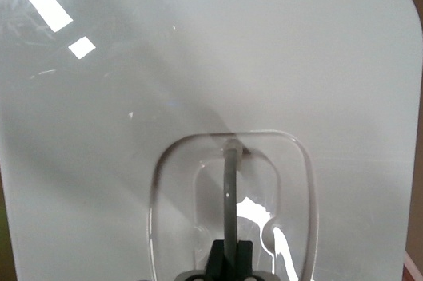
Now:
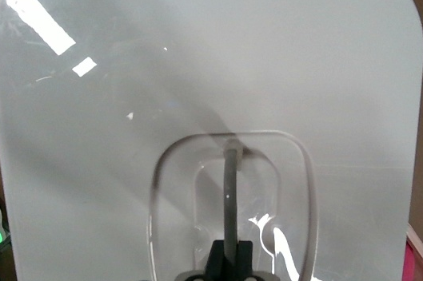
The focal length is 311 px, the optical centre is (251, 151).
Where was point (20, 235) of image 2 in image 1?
moved
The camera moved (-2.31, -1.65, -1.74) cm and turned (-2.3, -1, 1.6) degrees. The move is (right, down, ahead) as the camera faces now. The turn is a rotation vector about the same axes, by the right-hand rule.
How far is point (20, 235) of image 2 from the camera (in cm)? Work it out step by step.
Match in image 1: it moved, so can't triangulate
Estimated depth ≈ 16.1 cm
